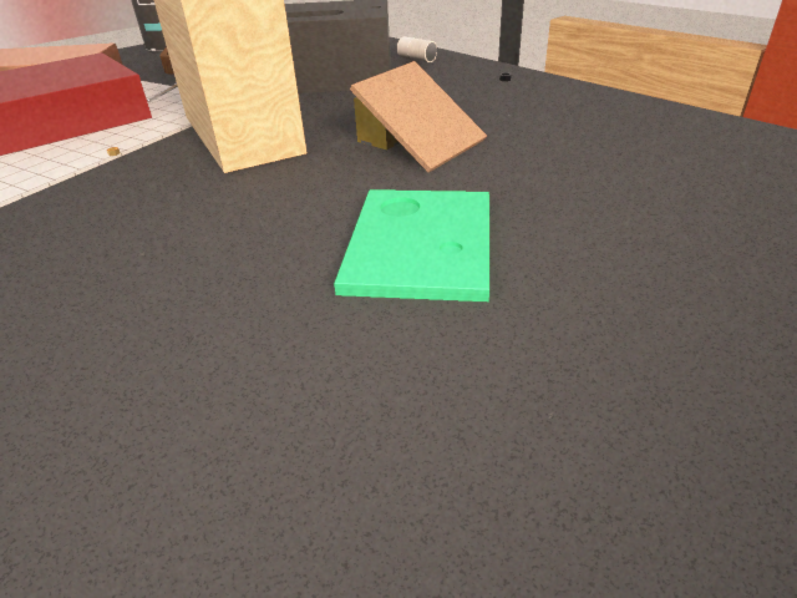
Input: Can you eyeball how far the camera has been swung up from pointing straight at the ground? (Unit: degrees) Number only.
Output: 53
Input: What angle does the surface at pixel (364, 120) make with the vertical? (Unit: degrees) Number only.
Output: 0
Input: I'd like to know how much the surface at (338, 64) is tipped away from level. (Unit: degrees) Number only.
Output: 90
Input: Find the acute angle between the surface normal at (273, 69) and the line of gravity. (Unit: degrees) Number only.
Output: 90
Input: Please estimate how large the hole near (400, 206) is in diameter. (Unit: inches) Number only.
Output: 1
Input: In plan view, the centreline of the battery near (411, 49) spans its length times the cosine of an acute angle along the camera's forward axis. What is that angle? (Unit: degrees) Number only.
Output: 46
